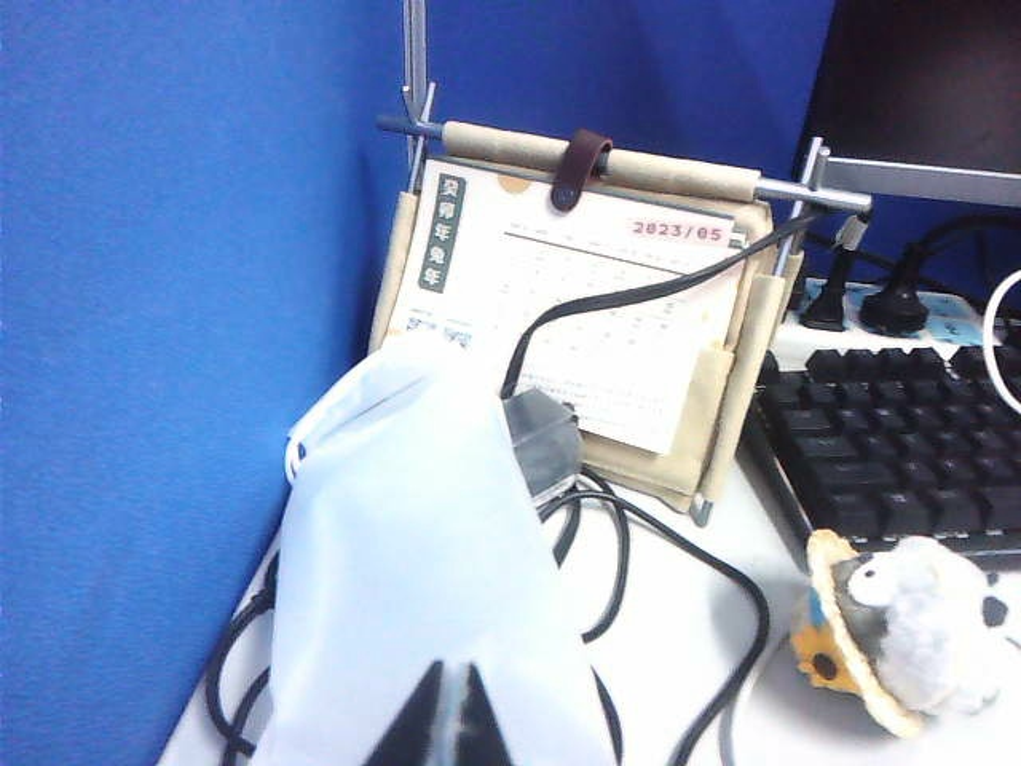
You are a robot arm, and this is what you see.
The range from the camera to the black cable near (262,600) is 29.2 centimetres.
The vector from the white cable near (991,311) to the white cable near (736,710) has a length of 23.5 centimetres.
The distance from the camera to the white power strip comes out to 47.8 centimetres.
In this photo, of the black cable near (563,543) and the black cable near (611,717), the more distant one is the black cable near (563,543).
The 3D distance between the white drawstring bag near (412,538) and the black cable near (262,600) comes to 7.8 centimetres.
